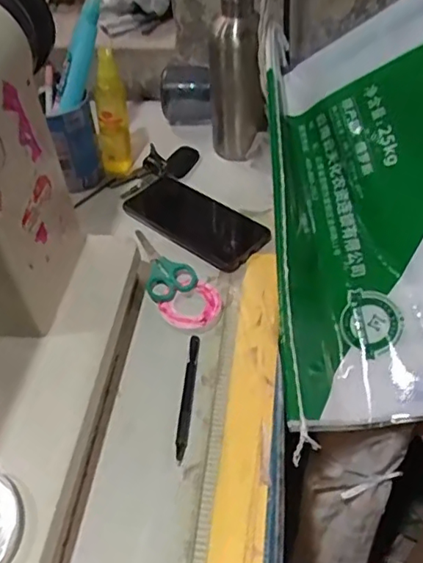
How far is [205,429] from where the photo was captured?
1.611 feet

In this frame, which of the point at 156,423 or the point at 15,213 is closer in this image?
the point at 15,213

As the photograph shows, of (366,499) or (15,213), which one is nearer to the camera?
(15,213)

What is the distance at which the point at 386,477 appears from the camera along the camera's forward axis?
67.4 cm

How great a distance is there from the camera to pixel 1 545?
38.2 cm

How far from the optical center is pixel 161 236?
25.74 inches

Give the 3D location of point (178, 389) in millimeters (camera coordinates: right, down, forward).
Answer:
(-29, 95, 509)

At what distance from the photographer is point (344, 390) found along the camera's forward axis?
2.008ft

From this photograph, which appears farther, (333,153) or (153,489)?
(333,153)

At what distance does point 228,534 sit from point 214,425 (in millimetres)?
92

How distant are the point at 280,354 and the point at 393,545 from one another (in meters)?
0.787

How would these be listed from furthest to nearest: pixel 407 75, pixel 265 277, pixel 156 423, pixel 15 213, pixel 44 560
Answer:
1. pixel 407 75
2. pixel 265 277
3. pixel 156 423
4. pixel 15 213
5. pixel 44 560

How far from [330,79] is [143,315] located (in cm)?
43.6

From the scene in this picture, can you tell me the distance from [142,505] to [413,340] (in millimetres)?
328

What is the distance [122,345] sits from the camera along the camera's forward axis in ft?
1.840

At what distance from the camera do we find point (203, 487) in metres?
0.459

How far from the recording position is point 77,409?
1.520 feet

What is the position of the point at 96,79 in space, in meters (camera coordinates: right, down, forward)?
(-0.134, -0.236, 0.669)

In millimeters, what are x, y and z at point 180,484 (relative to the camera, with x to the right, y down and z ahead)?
(-25, 161, 461)

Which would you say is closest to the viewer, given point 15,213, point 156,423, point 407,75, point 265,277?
point 15,213

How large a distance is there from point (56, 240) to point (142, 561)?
0.271 meters

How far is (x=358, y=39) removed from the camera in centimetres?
67.1

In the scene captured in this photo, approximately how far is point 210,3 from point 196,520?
2.078 feet
